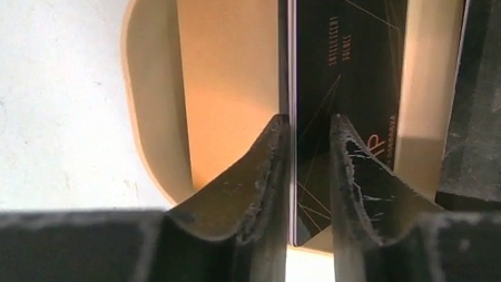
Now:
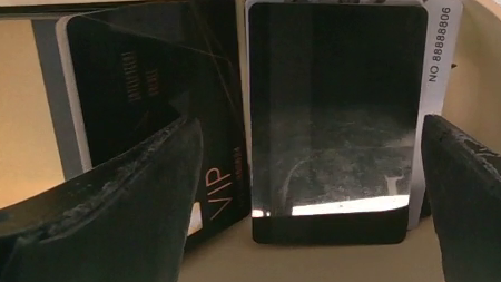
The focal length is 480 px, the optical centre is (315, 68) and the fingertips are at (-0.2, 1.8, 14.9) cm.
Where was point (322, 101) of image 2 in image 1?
out of view
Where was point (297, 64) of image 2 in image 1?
out of view
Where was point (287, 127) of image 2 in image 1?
[490, 109]
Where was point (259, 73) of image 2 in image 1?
[471, 50]
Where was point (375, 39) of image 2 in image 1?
out of view
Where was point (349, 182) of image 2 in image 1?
out of view
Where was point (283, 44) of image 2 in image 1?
out of view
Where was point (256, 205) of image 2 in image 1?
[443, 180]
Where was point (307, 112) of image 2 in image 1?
out of view
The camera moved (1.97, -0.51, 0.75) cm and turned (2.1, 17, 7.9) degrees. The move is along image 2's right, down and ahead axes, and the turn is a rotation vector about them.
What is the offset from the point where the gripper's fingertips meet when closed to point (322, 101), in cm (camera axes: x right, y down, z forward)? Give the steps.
Match in image 1: out of view, so can't triangulate
Depth by eye ≈ 15.3 cm
Right of the camera = (x - centre x) · depth / focal length = (322 - 315) · 15.3 / 480 = 0.2 cm
Down from the camera = (y - centre y) · depth / focal length = (101 - 68) · 15.3 / 480 = 1.1 cm
Offset = (right, down, depth) - fingertips = (0.2, 1.1, 15.3) - (-0.2, 1.8, 14.9) = (0.4, -0.7, 0.4) cm
Is that point where the fingertips would close? maybe
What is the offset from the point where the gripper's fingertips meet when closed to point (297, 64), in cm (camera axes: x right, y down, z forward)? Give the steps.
Match in image 1: out of view, so can't triangulate
Depth by eye ≈ 14.9 cm
Right of the camera = (x - centre x) · depth / focal length = (297 - 315) · 14.9 / 480 = -0.6 cm
Down from the camera = (y - centre y) · depth / focal length = (64 - 68) · 14.9 / 480 = -0.1 cm
Offset = (right, down, depth) - fingertips = (-0.6, -0.1, 14.9) - (-0.2, 1.8, 14.9) = (-0.4, -1.9, 0.0) cm
Is that point where the fingertips would close? maybe
